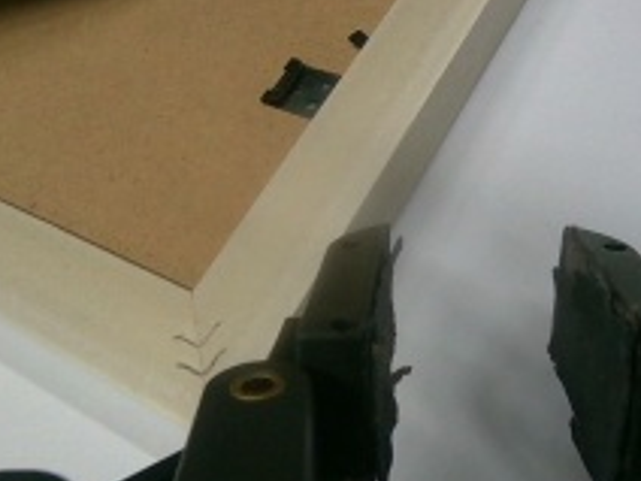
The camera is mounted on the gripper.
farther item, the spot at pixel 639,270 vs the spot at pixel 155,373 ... the spot at pixel 155,373
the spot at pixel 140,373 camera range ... 5.2 inches
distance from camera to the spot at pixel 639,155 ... 5.7 inches
